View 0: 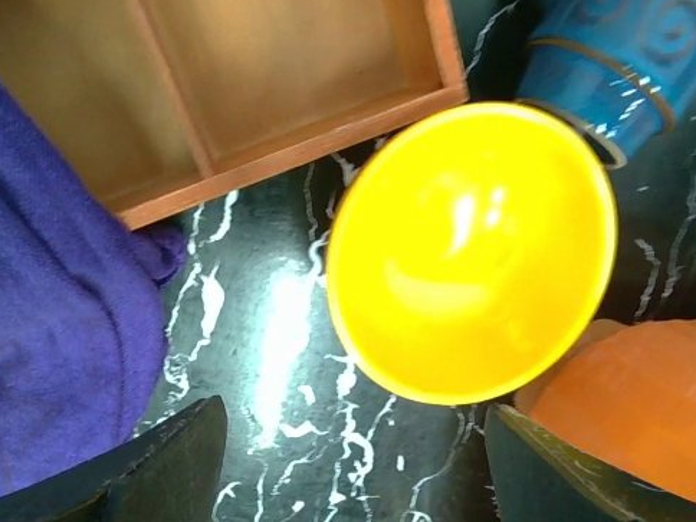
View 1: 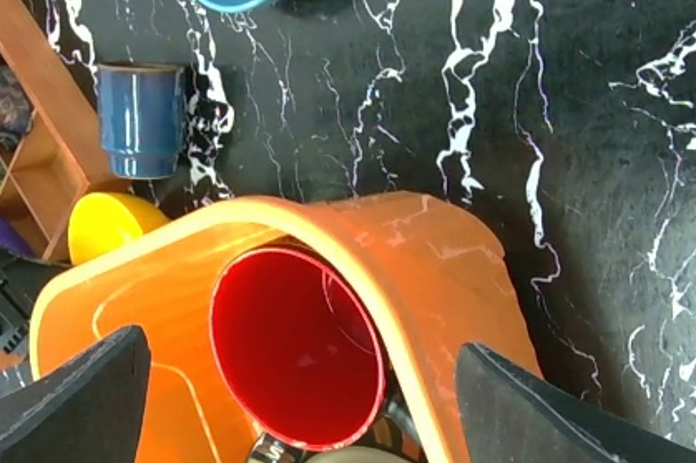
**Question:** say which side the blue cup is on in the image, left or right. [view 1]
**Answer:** left

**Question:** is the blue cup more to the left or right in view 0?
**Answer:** right

